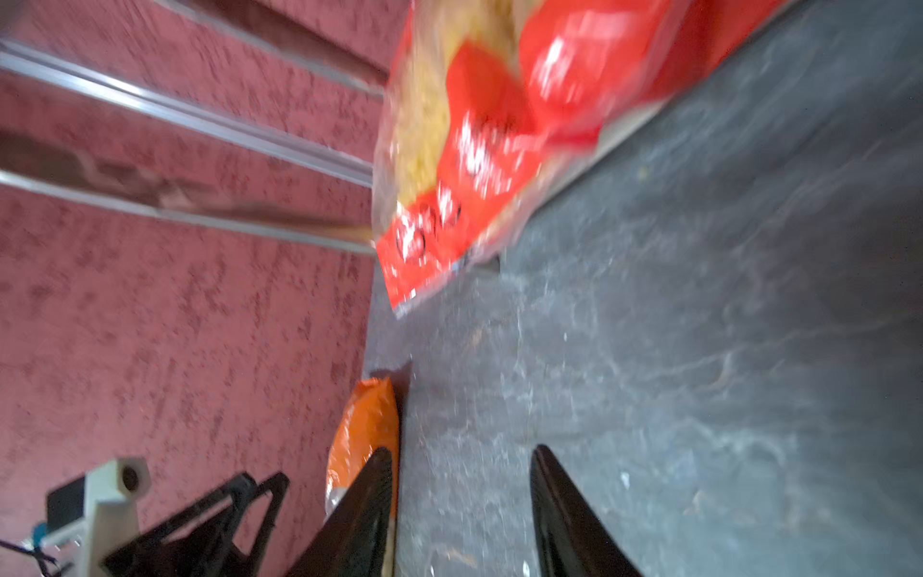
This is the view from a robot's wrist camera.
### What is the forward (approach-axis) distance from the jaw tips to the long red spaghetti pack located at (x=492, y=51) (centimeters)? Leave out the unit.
8.8

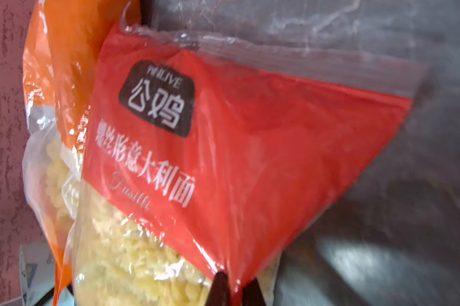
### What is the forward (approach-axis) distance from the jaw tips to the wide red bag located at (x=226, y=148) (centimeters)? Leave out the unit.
2.2

